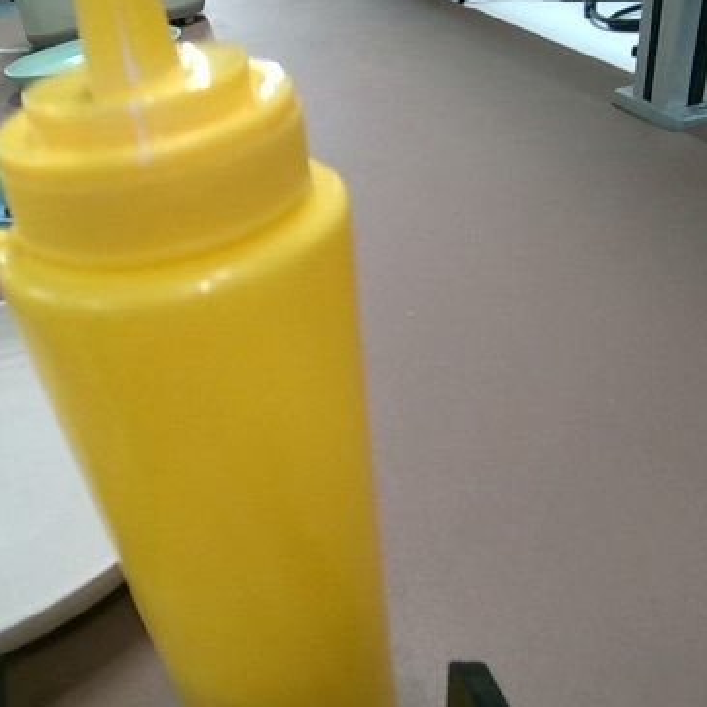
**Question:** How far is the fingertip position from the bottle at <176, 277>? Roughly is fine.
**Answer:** 11 centimetres from the fingertips.

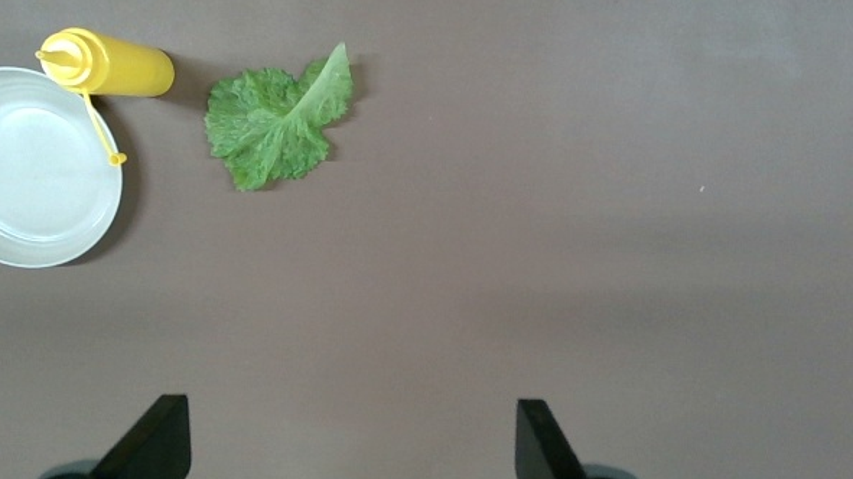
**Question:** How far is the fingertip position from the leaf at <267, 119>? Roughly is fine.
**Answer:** 41 centimetres from the fingertips.

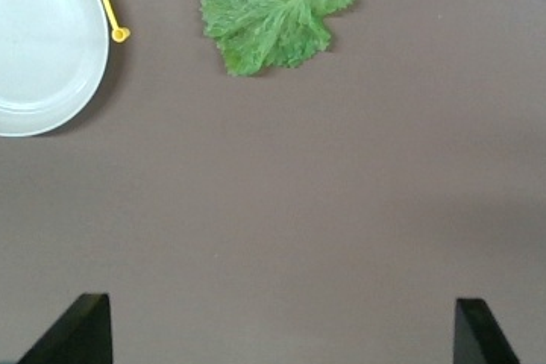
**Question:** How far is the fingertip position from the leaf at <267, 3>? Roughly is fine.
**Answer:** 40 centimetres from the fingertips.

